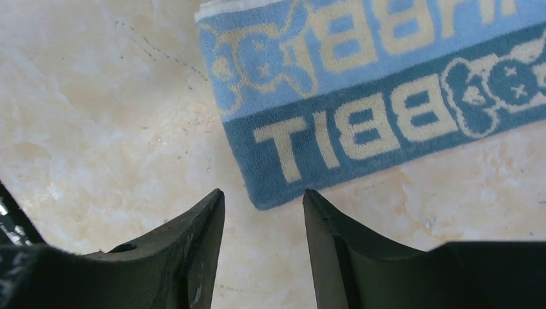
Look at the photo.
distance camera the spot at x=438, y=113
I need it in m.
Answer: 0.191 m
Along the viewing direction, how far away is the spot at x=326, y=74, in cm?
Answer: 18.2 cm
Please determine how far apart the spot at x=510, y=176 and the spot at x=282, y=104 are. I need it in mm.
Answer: 189 mm
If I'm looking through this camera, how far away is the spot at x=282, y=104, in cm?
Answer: 18.4 cm
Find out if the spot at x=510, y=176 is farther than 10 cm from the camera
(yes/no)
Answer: yes
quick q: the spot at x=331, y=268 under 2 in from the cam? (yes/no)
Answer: no
